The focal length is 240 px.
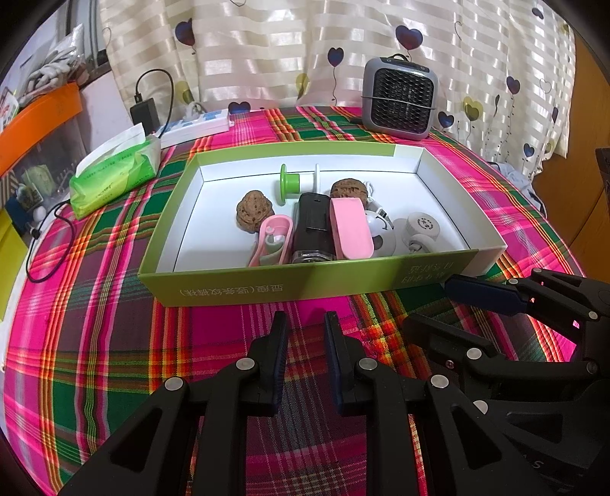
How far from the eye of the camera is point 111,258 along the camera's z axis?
0.157 meters

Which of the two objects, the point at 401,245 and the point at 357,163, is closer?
the point at 401,245

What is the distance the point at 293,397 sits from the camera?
10.2 cm

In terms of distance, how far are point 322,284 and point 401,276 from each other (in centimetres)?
4.7

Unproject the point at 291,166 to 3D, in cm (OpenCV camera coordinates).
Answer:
(-1.3, -9.1, 21.9)

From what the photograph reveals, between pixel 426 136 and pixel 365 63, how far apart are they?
0.745 feet

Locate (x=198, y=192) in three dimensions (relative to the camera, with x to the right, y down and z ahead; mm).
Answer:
(-102, -64, 203)

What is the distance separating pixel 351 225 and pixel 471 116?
668mm

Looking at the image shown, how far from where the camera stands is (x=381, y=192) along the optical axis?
8.15 inches

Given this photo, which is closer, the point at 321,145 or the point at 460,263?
the point at 460,263

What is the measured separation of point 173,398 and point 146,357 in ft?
0.251

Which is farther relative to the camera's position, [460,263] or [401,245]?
[401,245]

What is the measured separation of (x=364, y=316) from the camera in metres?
0.131

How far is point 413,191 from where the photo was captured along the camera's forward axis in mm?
212

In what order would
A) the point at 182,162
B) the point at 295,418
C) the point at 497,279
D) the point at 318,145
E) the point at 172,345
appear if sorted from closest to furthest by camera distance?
1. the point at 295,418
2. the point at 172,345
3. the point at 497,279
4. the point at 318,145
5. the point at 182,162

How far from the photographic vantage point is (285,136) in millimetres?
304

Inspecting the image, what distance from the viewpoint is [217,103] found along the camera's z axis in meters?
0.371

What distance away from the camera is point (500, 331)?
0.384 feet

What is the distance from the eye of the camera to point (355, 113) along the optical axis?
0.407 meters

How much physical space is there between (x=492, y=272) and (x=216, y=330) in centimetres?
21.1

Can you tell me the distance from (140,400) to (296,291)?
4.52 inches

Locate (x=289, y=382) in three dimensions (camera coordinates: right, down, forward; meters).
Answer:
(-0.008, 0.062, 0.107)

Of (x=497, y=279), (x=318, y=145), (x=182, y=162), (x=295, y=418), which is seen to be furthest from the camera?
(x=182, y=162)
